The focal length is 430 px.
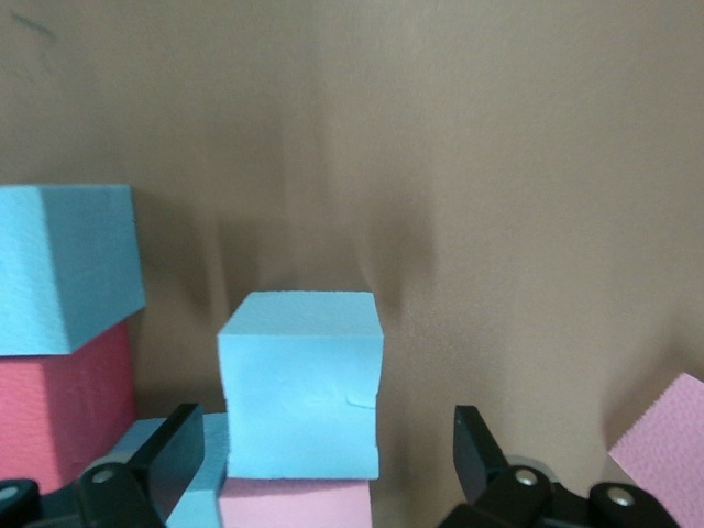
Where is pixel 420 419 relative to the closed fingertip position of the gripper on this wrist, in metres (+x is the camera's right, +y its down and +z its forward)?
(0.045, 0.017, 0.060)

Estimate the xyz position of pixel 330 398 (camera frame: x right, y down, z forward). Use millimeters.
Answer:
(-9, 47, 153)

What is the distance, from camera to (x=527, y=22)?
0.19m

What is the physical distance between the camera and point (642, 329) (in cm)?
21.5

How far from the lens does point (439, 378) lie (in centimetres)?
21.9

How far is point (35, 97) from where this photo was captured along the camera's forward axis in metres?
0.19

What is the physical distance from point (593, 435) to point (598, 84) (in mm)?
178

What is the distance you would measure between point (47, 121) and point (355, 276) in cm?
15.6

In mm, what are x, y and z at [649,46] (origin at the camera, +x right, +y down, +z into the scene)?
(131, -99, 189)

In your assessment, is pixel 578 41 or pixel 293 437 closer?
pixel 293 437

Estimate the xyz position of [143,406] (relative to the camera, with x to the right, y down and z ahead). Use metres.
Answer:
(-0.110, 0.071, 0.220)

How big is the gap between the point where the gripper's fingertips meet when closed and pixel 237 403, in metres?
0.04

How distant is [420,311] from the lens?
0.21 metres

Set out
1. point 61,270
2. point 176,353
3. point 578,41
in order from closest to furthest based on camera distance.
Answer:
point 61,270
point 578,41
point 176,353

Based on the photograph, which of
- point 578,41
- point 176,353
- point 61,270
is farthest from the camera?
point 176,353

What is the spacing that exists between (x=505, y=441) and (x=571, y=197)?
13.2cm

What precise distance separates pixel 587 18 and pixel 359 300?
0.16 meters

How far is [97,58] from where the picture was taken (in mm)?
186

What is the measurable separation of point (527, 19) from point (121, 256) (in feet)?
0.68

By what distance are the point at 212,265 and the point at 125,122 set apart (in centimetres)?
7.5

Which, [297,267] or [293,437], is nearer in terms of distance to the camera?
[293,437]

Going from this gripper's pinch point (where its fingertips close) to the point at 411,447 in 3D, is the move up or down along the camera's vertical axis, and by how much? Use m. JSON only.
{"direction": "down", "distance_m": 0.033}

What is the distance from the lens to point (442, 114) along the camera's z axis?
0.19 m

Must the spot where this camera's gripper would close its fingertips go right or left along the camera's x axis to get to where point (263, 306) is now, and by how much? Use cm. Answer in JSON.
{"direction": "left", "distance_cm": 2.9}

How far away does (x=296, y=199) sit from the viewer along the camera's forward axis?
19.9 cm

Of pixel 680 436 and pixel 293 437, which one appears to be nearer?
pixel 293 437

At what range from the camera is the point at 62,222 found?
149 mm
